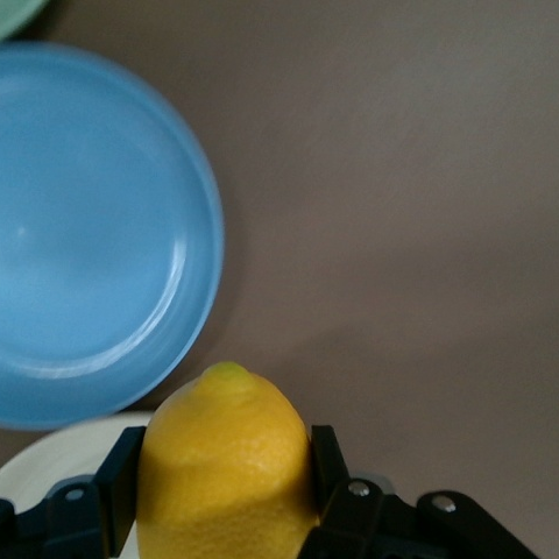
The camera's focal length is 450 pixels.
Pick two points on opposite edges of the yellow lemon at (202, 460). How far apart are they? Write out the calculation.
Real span ≈ 5.1 cm
Edge pixels: (139, 460), (310, 460)
Span in pixels = 310 − 139 = 171 px
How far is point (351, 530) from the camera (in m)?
0.092
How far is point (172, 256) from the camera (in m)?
0.247
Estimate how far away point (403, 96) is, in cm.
25.5
